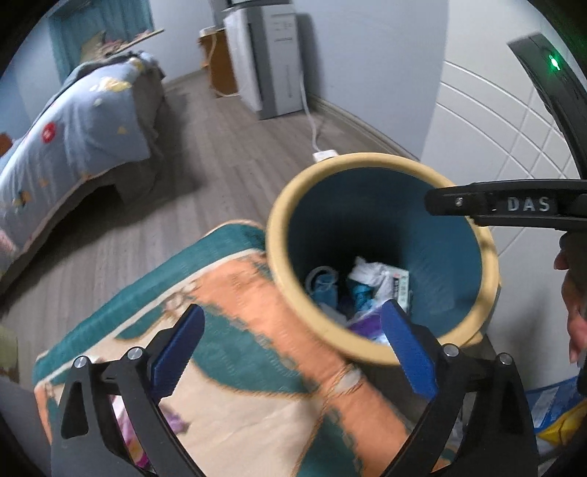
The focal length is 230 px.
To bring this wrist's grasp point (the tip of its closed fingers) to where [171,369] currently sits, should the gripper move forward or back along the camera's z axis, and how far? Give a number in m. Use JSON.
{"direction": "back", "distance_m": 0.062}

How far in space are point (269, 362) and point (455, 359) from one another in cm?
15.0

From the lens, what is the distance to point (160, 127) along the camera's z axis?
3.674 ft

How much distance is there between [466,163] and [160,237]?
77.5cm

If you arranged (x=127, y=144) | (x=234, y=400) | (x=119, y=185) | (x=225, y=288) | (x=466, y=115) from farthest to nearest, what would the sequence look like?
(x=119, y=185) → (x=127, y=144) → (x=466, y=115) → (x=225, y=288) → (x=234, y=400)

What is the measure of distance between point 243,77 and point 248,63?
0.171 metres

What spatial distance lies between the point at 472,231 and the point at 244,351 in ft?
0.945

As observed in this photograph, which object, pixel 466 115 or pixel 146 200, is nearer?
pixel 466 115

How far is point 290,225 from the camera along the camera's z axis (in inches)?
9.35

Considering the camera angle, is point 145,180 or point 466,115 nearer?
point 466,115

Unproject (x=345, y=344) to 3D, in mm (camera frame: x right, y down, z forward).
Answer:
(38, 76, 153)

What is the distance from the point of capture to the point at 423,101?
44.9cm

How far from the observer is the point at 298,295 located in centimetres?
17.9

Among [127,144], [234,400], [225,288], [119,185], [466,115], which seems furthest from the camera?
[119,185]

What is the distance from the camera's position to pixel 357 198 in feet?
1.043

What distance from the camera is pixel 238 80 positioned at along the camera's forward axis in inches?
39.11

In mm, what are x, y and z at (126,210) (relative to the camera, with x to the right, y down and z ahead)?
(-640, -121, 682)

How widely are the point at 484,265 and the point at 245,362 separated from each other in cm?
26.3

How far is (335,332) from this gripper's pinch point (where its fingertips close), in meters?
0.054

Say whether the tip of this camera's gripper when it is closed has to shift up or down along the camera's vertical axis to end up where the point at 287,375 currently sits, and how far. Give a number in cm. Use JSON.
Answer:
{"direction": "down", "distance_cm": 7.4}

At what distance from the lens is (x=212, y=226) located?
591mm

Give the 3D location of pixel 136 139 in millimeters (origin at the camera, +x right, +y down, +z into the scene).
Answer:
(-486, -317, 520)

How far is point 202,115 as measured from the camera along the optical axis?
1.123 metres

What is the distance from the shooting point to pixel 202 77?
2.028m

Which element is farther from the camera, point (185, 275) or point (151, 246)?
point (151, 246)

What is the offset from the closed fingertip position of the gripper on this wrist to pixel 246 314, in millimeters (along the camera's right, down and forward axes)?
(-43, 32, 67)

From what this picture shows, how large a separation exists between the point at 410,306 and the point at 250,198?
502mm
